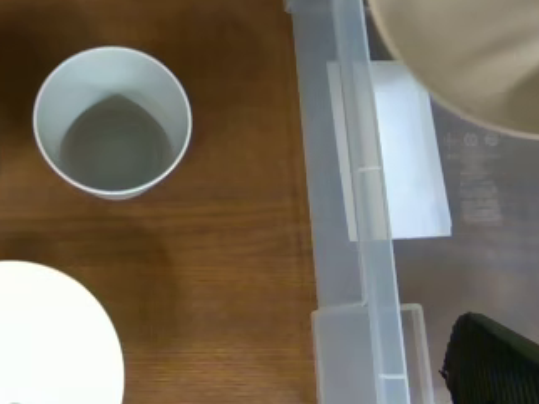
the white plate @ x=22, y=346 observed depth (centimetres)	31.1
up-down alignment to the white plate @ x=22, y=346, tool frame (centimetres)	down: 16.3
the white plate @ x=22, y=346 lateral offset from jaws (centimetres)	left: 9.8
